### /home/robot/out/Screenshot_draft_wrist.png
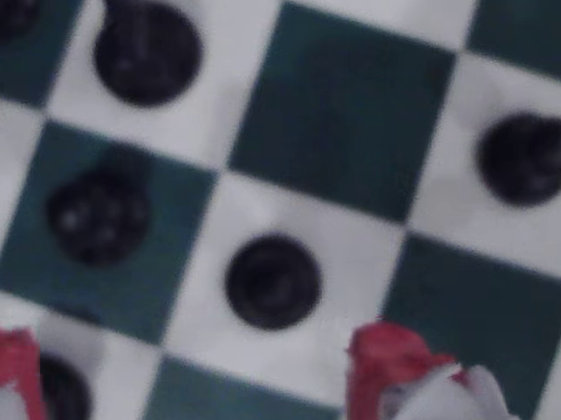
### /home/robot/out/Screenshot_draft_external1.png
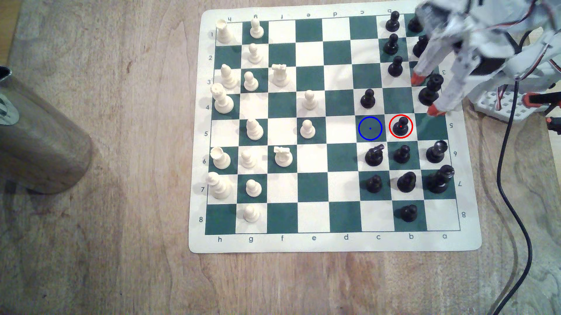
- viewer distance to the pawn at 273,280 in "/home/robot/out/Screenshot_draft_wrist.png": 0.18 m.
